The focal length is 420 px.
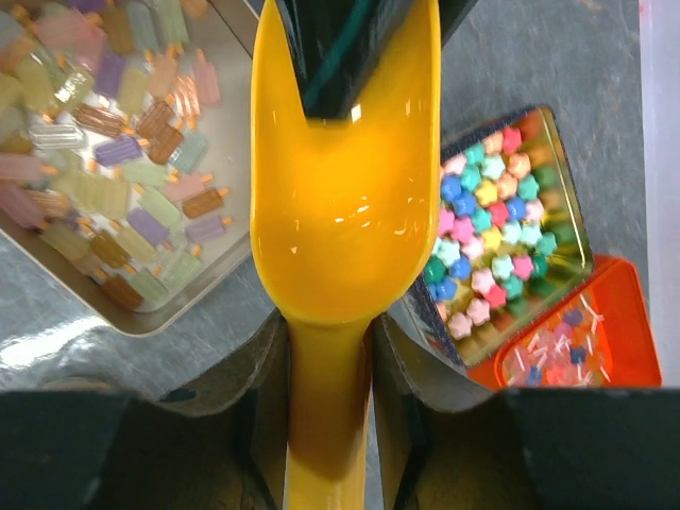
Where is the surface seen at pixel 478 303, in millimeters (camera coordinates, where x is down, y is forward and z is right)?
(44, 386, 131)

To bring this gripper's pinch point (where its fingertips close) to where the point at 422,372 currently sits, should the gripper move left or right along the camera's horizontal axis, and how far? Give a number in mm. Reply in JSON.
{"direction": "right", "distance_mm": 20}

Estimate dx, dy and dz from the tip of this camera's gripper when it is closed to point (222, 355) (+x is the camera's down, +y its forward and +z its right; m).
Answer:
(0.057, 0.174, -0.088)

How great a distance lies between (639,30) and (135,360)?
580mm

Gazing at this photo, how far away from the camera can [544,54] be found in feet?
1.30

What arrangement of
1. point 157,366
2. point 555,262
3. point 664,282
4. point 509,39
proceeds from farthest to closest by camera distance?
point 664,282 → point 555,262 → point 509,39 → point 157,366

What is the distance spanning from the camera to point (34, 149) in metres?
0.25

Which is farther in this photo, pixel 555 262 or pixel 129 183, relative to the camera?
pixel 555 262

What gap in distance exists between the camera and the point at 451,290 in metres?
0.37

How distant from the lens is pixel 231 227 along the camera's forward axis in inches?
12.15

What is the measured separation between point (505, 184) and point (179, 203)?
11.07 inches

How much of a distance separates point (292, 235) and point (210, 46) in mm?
217

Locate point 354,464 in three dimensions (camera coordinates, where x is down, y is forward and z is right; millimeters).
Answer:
(64, 126, 5)

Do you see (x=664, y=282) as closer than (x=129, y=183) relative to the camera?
No

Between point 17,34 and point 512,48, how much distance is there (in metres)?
0.38

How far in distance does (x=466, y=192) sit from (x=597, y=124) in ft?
0.63

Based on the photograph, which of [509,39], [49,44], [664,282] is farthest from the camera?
[664,282]

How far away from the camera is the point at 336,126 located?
0.14m

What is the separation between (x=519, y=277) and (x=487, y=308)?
4.8 cm

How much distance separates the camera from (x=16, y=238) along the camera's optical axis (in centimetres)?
22.1

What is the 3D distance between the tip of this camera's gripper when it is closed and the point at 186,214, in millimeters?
187

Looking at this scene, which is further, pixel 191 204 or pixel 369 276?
pixel 191 204

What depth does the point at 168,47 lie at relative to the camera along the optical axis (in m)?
0.28

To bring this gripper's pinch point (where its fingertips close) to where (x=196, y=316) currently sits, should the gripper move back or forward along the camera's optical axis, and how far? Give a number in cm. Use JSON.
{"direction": "forward", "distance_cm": 16.3}

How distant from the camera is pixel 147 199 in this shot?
28.3 cm

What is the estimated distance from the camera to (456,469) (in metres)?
0.05

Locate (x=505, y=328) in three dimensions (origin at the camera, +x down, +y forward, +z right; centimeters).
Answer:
(6.7, 38.4, 15.5)
